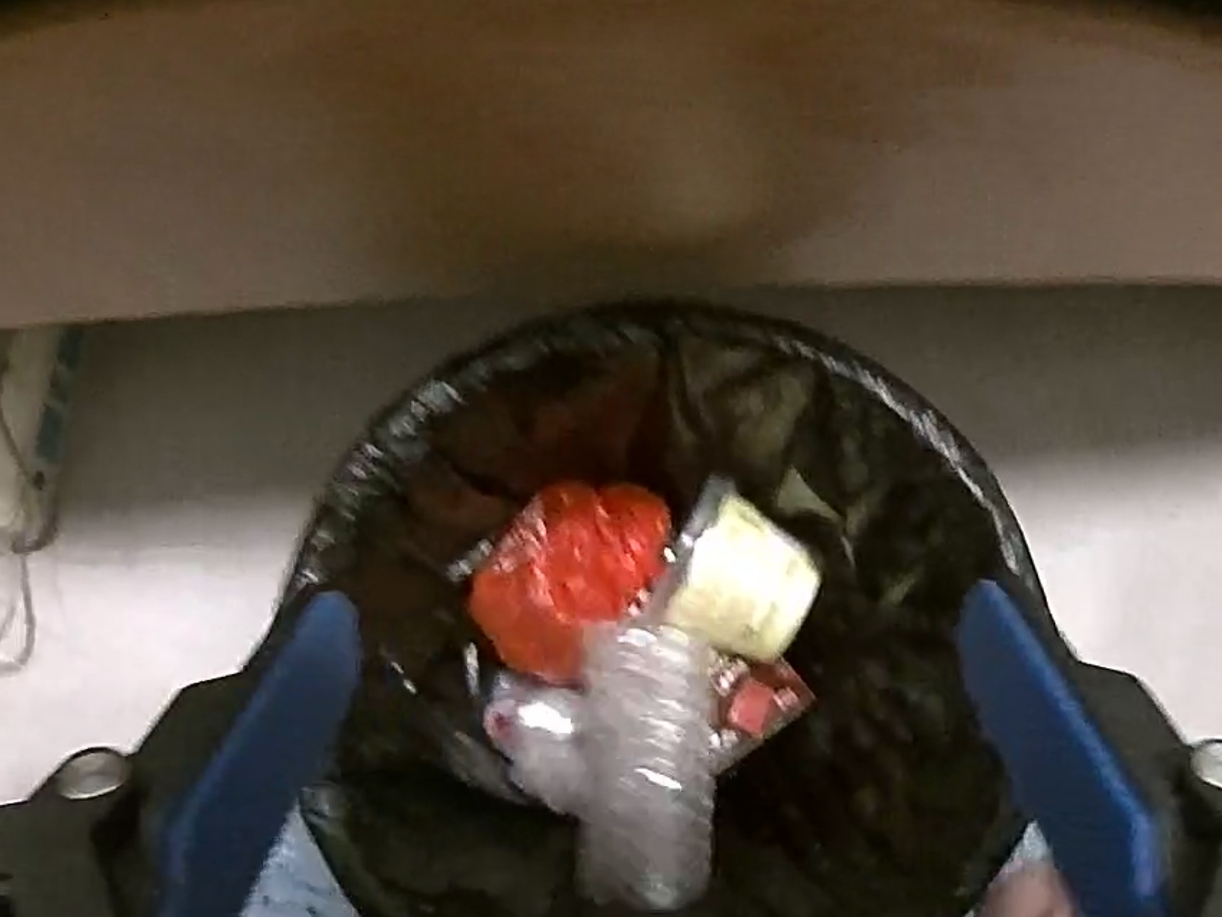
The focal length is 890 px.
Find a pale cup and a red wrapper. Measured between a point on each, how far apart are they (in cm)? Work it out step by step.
Pale cup: at (743, 590), depth ≈ 41.6 cm
Red wrapper: at (570, 590), depth ≈ 40.2 cm
Gap in the image plane ≈ 8.2 cm
Depth gap = 41.6 - 40.2 = 1.4 cm
Straight-line distance = √(gap in the image plane² + depth gap²) = √(8.2² + 1.4²) = 8.3 cm
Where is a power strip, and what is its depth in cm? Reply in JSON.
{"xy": [32, 430], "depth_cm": 47.6}
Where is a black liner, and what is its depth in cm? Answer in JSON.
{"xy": [374, 460], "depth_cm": 29.6}
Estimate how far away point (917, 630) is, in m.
0.364
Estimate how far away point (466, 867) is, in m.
0.313
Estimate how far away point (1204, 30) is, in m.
0.189
